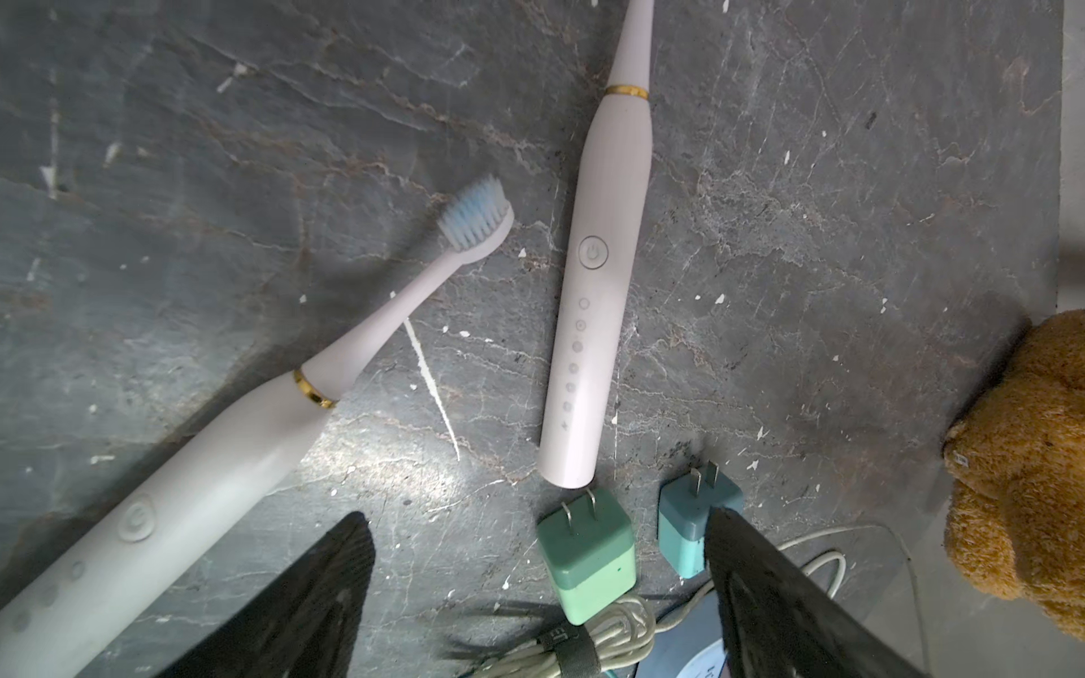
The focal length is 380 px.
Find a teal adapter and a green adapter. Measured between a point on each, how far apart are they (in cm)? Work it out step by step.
Teal adapter: pixel (702, 490), depth ≈ 21.1 cm
Green adapter: pixel (585, 535), depth ≈ 17.2 cm
Difference in the image plane ≈ 7.0 cm
Depth difference = 21.1 − 17.2 = 3.9 cm
Total distance = √(difference in the image plane² + depth difference²) = √(7.0² + 3.9²) = 8.0 cm
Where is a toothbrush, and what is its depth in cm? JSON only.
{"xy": [190, 524], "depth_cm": 9.8}
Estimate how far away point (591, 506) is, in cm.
18.2
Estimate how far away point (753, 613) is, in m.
0.07
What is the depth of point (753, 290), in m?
0.20
